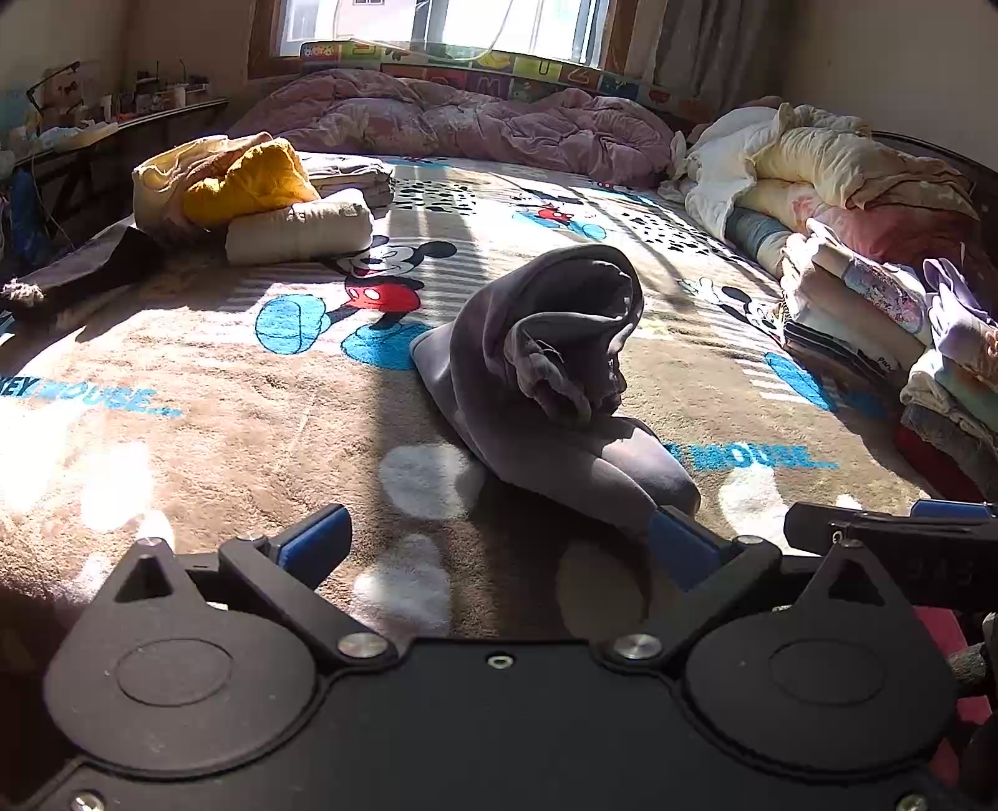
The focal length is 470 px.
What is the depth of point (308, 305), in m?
0.456
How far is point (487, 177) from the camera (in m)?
1.115
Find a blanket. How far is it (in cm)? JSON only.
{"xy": [608, 139], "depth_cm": 138.9}
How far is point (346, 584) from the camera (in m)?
0.235
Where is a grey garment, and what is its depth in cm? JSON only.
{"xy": [524, 375], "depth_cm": 26.4}
